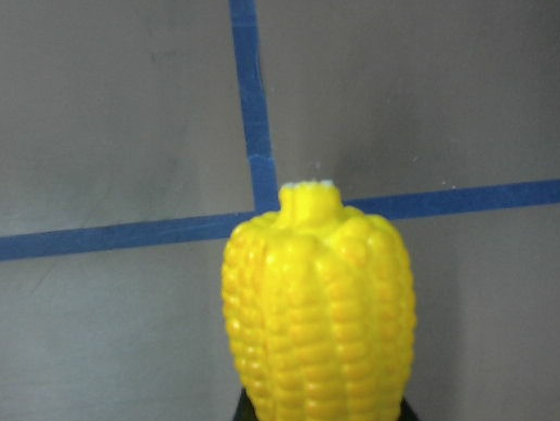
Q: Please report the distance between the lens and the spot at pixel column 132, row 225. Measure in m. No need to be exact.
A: 0.20 m.
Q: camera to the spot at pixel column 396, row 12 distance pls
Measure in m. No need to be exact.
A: 0.19 m.
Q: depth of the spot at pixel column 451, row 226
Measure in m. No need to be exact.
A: 0.20 m.
